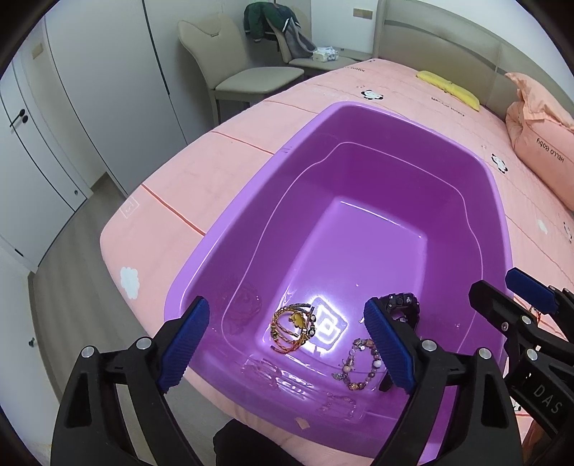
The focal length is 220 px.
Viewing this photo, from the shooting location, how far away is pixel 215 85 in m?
0.918

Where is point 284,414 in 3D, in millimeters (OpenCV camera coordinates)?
(-2, 93, 90)

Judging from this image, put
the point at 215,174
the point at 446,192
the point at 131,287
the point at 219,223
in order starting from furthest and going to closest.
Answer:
the point at 215,174 > the point at 131,287 > the point at 446,192 > the point at 219,223

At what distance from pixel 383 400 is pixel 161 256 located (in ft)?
1.391

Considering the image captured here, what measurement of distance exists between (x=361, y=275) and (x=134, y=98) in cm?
129.4

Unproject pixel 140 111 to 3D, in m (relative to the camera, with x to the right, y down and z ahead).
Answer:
(-0.801, -0.700, 0.838)

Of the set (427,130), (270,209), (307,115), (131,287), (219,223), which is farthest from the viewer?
(307,115)

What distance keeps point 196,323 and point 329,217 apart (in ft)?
1.054

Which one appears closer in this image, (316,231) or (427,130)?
(427,130)

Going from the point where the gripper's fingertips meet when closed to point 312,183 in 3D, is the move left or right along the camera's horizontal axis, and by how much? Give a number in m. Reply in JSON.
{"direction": "right", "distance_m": 0.033}

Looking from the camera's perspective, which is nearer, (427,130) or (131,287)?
(427,130)

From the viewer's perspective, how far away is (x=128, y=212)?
42.0 centimetres

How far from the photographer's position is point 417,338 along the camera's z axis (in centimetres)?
7.3

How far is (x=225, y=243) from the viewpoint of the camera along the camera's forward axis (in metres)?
0.153

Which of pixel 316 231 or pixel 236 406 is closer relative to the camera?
pixel 236 406

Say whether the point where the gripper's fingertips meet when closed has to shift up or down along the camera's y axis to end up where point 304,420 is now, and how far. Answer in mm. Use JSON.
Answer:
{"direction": "down", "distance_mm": 61}

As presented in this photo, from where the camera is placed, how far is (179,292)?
126 millimetres

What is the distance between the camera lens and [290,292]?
31.3 centimetres

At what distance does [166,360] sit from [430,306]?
0.311m

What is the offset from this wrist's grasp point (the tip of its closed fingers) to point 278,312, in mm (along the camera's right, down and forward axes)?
(-13, 66, 164)

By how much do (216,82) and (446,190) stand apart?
1.186 metres

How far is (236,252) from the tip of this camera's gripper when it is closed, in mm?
64

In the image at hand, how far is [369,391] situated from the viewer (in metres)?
0.232

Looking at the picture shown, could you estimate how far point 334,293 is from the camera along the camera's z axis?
311 mm

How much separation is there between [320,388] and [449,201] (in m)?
0.334

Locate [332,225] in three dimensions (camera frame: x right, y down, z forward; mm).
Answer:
(76, -25, 372)

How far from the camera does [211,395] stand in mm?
245
